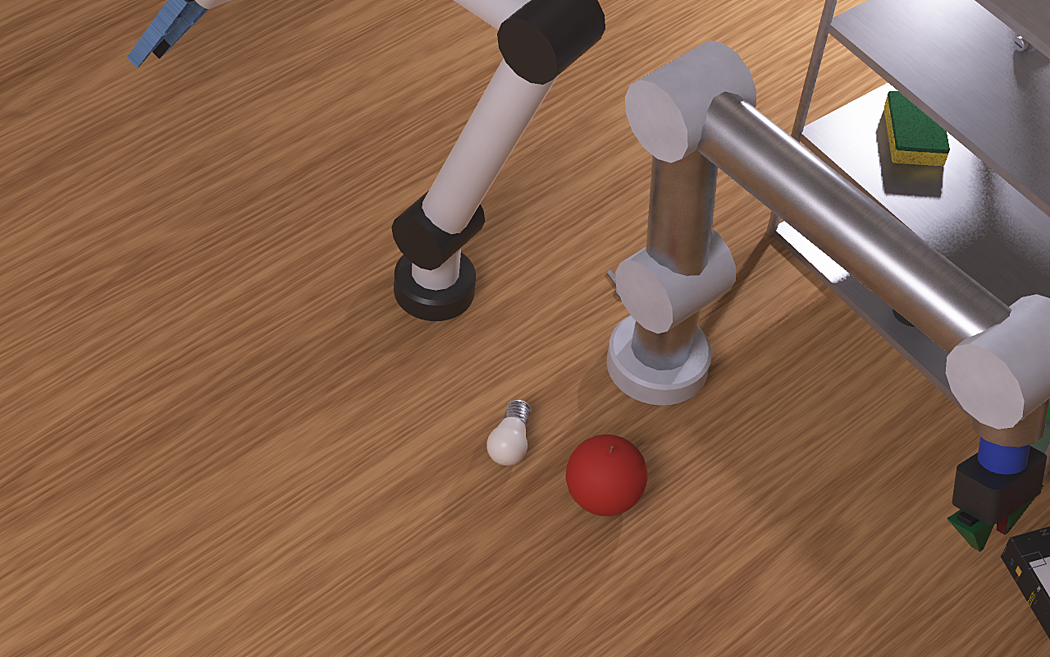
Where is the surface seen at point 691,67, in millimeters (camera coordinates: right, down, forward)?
(158, -246, 1826)

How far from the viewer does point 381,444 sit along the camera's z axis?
2042 millimetres

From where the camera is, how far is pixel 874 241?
1.746 metres

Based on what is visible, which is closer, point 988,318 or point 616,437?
point 988,318

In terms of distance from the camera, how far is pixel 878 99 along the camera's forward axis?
7.201 ft

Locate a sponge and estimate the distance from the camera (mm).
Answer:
[914,133], 2125 mm

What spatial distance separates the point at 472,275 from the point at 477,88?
1.125 feet

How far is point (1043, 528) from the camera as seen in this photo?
6.539 feet

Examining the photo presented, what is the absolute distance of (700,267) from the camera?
1979 mm

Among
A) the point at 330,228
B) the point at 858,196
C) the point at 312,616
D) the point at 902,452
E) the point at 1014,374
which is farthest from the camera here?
the point at 330,228

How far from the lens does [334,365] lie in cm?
210.5

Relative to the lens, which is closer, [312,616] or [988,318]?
[988,318]

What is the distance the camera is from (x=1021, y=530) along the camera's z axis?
2.035 m

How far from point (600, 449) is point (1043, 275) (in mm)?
508

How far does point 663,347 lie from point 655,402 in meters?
0.070

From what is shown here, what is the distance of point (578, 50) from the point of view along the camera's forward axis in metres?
1.779

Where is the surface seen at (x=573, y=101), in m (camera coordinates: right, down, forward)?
(0.061, -0.282, 2.402)

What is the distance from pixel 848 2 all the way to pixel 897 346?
0.596 m
